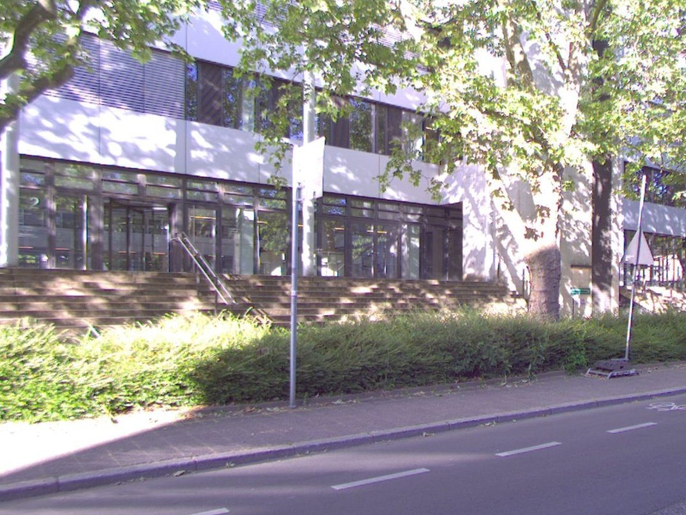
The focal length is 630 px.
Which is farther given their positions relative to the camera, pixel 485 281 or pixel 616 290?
pixel 616 290

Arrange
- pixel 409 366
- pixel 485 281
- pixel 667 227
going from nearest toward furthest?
pixel 409 366
pixel 485 281
pixel 667 227

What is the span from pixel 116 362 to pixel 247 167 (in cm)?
1494

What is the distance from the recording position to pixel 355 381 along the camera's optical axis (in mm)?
9676

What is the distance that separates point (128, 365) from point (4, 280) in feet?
26.4

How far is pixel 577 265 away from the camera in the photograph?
2422 cm

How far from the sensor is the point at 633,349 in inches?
527

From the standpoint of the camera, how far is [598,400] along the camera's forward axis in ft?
31.1

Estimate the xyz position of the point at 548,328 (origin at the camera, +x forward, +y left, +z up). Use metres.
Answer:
(11.91, -4.02, -1.33)

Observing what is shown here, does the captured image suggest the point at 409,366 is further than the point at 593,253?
No

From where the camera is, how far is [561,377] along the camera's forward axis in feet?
37.4

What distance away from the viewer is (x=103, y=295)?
15176mm

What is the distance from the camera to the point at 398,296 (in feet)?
62.9

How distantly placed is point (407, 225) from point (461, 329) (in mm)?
16709

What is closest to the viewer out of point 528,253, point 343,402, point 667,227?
point 343,402

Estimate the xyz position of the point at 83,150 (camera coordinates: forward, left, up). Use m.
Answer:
(20.28, 7.50, 2.98)

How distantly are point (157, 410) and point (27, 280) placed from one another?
8.31m

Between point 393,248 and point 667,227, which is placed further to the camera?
point 667,227

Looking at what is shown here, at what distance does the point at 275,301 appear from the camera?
16837 mm

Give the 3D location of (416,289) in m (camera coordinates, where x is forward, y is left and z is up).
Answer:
(20.31, -2.38, -0.99)

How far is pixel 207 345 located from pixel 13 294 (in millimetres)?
7209

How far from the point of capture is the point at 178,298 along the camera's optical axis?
15979 millimetres

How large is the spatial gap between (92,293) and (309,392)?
7.79 meters
